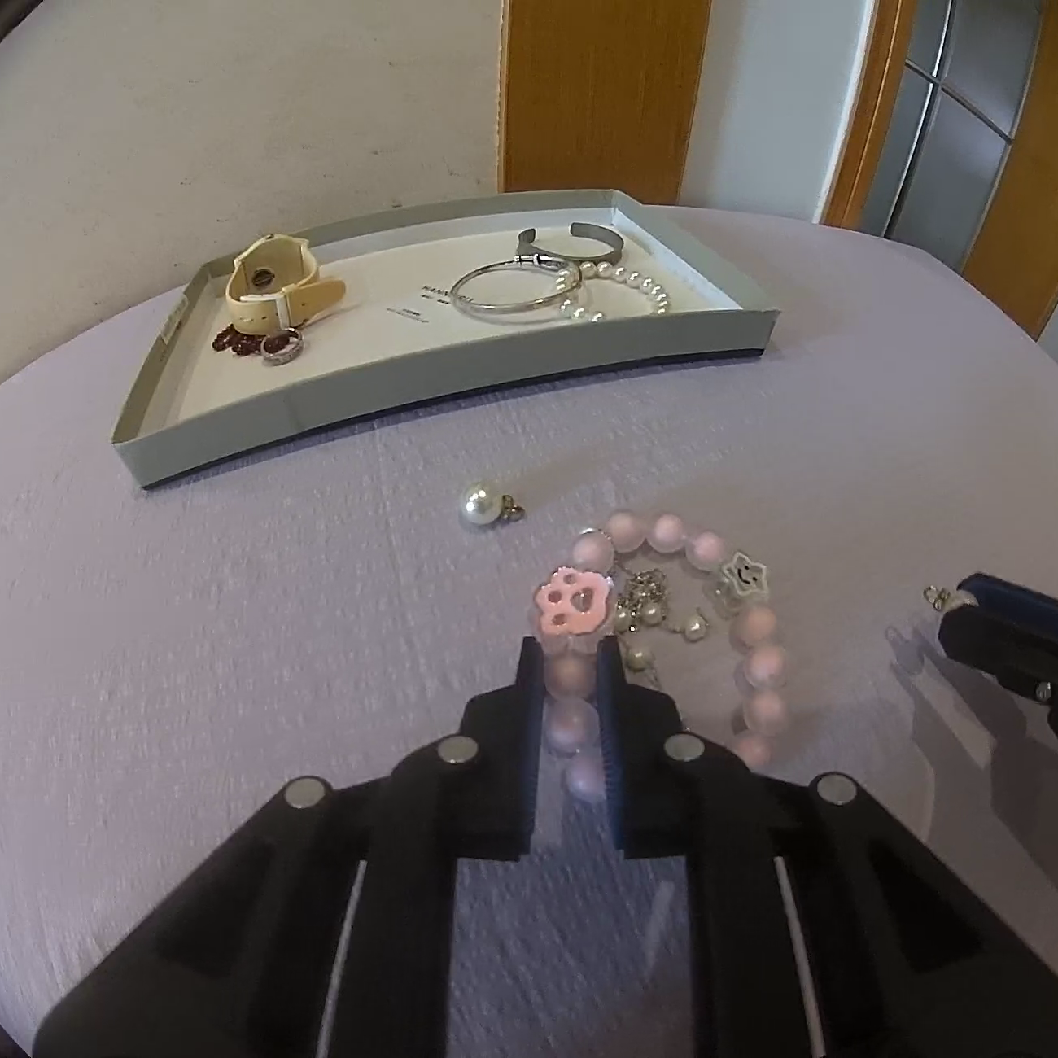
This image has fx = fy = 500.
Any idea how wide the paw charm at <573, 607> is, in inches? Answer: 0.8 in.
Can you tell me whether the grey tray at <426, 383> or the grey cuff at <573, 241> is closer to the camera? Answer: The grey tray.
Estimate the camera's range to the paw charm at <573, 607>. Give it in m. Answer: 0.130 m.
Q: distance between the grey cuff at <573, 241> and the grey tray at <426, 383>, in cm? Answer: 18.9 cm.
